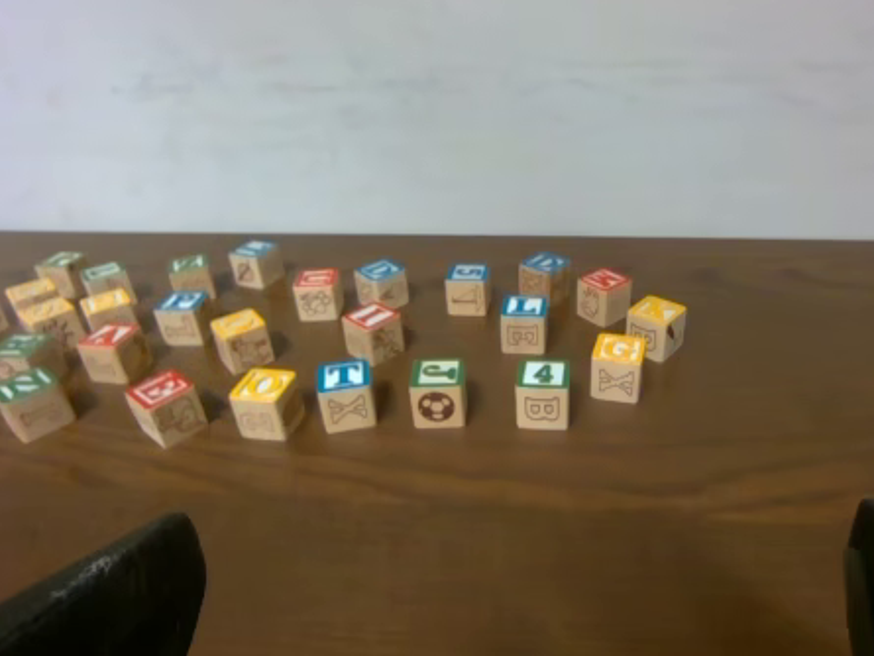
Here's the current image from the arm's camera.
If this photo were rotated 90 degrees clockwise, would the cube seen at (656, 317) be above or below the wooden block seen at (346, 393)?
below

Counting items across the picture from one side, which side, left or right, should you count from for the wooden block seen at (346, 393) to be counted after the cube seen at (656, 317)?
right

